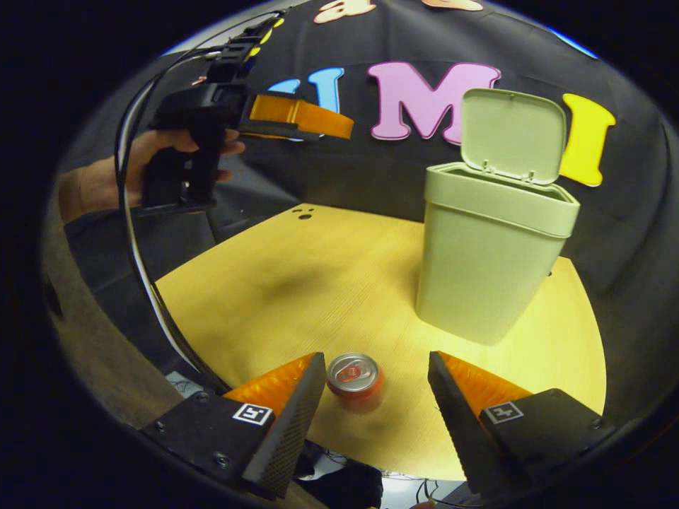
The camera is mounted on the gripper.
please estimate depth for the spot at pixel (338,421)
21.7 centimetres
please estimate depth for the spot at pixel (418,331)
34.5 centimetres
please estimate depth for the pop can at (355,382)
17.5 centimetres
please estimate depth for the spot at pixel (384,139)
57.3 centimetres
